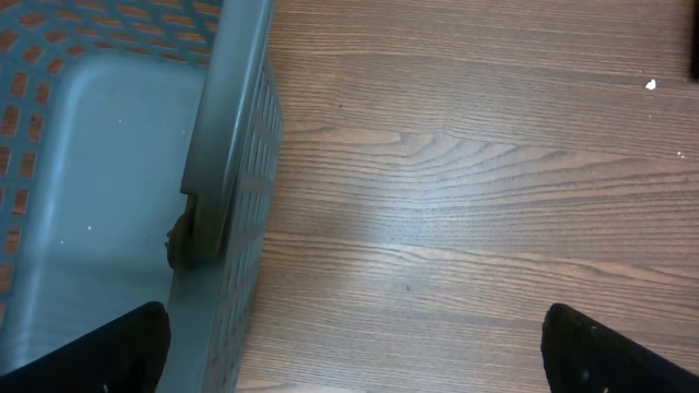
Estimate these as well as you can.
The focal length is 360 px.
fingertip distance (the grey basket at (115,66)): 427mm.
